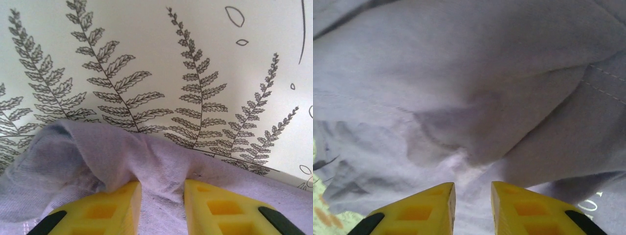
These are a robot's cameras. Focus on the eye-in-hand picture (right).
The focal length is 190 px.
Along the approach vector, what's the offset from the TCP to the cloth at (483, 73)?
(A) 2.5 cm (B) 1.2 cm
(A)
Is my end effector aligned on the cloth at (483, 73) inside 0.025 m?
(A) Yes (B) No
(B)
